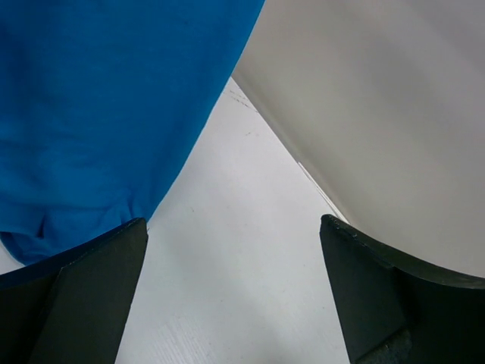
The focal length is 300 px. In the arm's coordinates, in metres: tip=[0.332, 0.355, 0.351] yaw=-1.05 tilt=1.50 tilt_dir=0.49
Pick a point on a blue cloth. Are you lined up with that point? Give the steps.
Blue cloth: pixel (111, 83)
Where the gripper would land if lowered vertically: (146, 332)
Error right in the image ≈ -0.096 m
Error up in the image ≈ 0.177 m
Image right, in the arm's axes = (cos(yaw), sin(yaw)) = (cos(-1.05), sin(-1.05)) = (0.498, -0.867)
Image up, in the arm's axes = (-sin(yaw), cos(yaw)) = (0.867, 0.498)
Move = error right × image right + error up × image up = -0.096 × (0.498, -0.867) + 0.177 × (0.867, 0.498) = (0.106, 0.171) m
Target = tip + move = (0.332, 0.355) + (0.106, 0.171) = (0.438, 0.526) m
Distance to move = √(0.106² + 0.171²) = 0.201 m
Lined up (within 0.02 m)? 0.201 ≥ 0.02, so no
